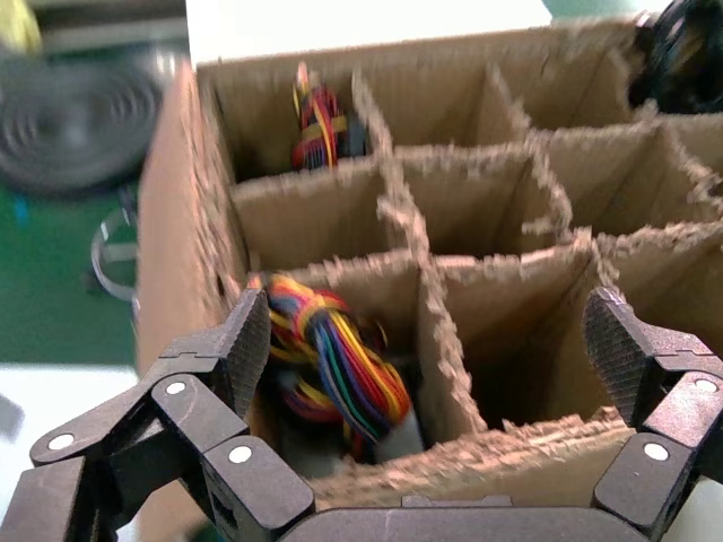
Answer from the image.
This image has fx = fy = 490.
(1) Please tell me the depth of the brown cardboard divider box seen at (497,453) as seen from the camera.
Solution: 17.8 cm.
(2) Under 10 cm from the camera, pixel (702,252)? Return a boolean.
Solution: False
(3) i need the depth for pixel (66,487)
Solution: 7.7 cm.
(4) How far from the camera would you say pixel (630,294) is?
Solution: 29.0 cm.
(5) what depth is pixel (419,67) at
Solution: 32.5 cm.
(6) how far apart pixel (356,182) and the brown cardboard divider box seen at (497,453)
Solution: 16.3 cm.
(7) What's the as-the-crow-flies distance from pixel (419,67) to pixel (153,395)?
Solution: 28.8 cm.
